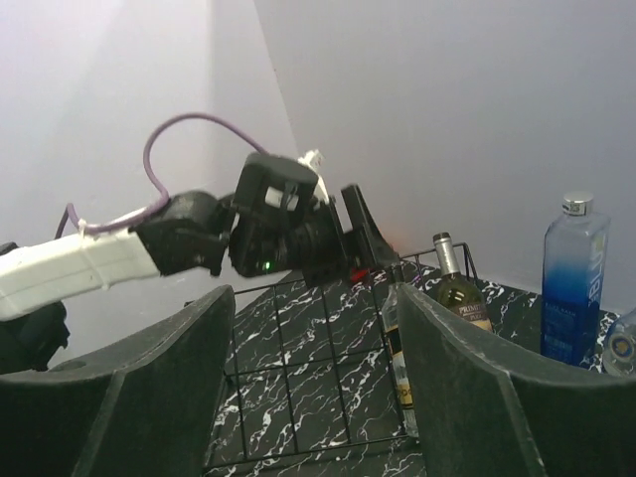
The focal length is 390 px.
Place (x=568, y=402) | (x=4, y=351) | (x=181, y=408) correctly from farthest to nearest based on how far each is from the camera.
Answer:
(x=4, y=351), (x=181, y=408), (x=568, y=402)

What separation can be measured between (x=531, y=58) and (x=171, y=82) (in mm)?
698

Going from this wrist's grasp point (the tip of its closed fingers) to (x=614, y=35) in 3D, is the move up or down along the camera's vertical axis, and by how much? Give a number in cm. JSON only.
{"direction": "up", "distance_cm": 30.7}

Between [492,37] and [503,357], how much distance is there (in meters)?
0.71

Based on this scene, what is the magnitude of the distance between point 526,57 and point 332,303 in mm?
627

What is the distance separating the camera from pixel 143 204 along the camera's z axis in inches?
33.37

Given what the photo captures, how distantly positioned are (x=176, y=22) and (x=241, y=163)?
1.106 ft

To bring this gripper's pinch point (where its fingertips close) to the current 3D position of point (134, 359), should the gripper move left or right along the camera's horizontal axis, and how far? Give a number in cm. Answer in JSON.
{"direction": "left", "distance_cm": 3.5}

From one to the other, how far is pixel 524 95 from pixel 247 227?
1.809 ft

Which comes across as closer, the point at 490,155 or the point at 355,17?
the point at 490,155

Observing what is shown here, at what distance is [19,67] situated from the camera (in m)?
0.66

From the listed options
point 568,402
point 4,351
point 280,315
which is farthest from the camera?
point 280,315

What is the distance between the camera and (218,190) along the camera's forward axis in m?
0.96

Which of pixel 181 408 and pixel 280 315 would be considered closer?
pixel 181 408

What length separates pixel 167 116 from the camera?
847mm

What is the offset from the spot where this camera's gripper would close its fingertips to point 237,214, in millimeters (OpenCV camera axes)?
(-78, -47, 232)

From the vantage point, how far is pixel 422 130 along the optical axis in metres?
0.81

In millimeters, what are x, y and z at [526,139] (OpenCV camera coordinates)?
(365, -181, 680)

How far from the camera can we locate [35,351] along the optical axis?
423 mm

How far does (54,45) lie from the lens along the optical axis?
688mm

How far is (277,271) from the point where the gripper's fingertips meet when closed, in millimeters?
249

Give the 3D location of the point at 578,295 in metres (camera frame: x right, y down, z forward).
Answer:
(0.362, 0.074, 0.537)

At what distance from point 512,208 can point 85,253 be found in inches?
28.45

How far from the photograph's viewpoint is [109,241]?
0.36 metres

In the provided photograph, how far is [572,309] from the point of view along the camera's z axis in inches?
21.70

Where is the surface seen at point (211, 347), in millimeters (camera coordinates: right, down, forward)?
(-32, 32, 118)
